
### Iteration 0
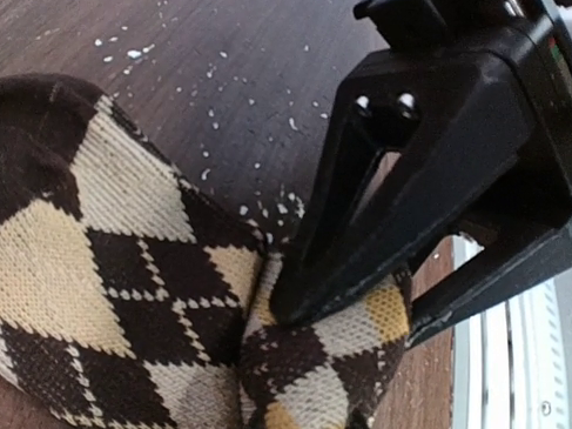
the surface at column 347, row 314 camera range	9.0 cm
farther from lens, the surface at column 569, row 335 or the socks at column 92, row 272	the surface at column 569, row 335
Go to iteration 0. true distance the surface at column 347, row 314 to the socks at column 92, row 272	6.3 cm

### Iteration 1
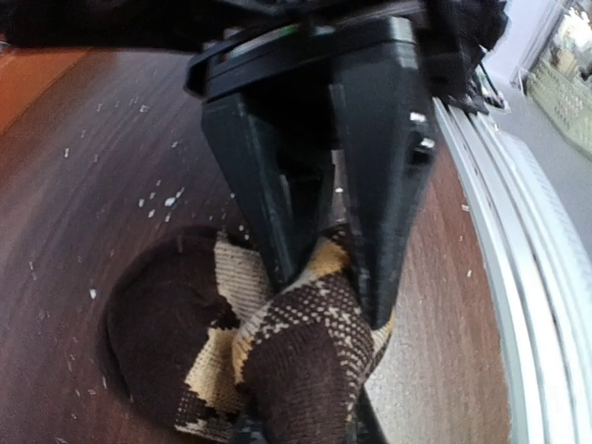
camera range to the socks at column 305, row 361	6.9 cm
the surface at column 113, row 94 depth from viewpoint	20.5 cm
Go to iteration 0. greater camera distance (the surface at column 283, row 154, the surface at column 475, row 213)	the surface at column 283, row 154
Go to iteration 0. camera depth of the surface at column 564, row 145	8.0 cm
